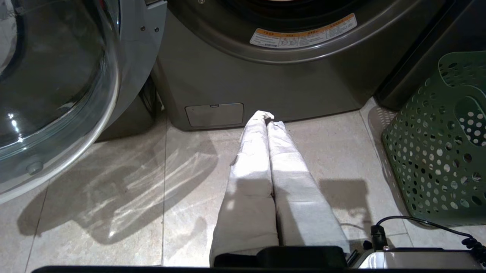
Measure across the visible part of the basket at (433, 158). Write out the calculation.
Physical size ~ 36.4 cm
Edge pixels: (433, 72), (433, 221)
Apparent size = 221 - 72 = 149 px
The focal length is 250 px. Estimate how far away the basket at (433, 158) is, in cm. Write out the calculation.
Depth = focal length * physical size / apparent size = 250 * 36.4 / 149 = 61.1 cm
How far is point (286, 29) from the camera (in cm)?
53.4
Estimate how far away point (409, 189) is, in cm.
67.5
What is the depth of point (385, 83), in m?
0.81
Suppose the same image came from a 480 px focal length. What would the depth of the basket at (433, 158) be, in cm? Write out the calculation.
Depth = focal length * physical size / apparent size = 480 * 36.4 / 149 = 117.3 cm
